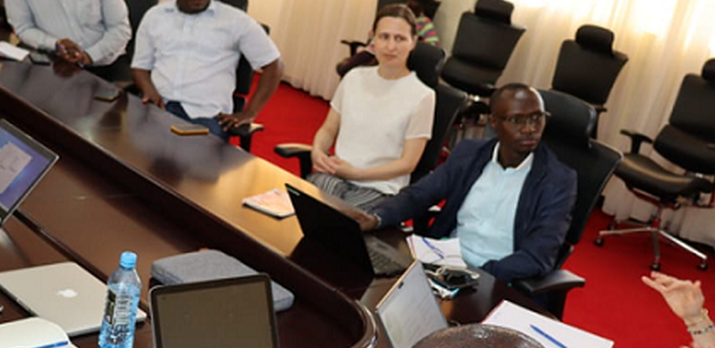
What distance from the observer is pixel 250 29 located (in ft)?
14.9

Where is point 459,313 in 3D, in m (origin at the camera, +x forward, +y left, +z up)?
(2.44, -0.27, -0.37)

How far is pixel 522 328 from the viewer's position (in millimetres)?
2380

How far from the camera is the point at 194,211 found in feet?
9.14

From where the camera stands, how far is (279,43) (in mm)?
8453

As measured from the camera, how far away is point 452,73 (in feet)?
21.6

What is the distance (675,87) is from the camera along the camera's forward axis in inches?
230

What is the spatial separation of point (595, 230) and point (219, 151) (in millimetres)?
3079

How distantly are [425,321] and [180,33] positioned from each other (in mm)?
2765

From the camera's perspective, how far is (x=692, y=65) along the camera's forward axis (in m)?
5.76

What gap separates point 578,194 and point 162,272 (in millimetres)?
1669

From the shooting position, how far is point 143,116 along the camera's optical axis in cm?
378

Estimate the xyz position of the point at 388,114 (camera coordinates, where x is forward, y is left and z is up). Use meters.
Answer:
(3.80, -0.12, 0.24)

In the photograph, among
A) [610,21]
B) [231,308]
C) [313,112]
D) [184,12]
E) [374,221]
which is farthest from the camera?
[313,112]

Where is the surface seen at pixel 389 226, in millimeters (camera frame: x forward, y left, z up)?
(3101, -107, -176)

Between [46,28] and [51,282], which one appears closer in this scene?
[51,282]

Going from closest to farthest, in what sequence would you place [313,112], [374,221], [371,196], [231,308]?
[231,308] → [374,221] → [371,196] → [313,112]

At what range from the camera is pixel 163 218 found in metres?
2.86

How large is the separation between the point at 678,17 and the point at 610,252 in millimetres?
1550

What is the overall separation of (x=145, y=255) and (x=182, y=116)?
2078 mm

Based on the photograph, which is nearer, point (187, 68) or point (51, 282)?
point (51, 282)

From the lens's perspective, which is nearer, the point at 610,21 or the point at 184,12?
the point at 184,12

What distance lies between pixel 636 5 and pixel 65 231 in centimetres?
452
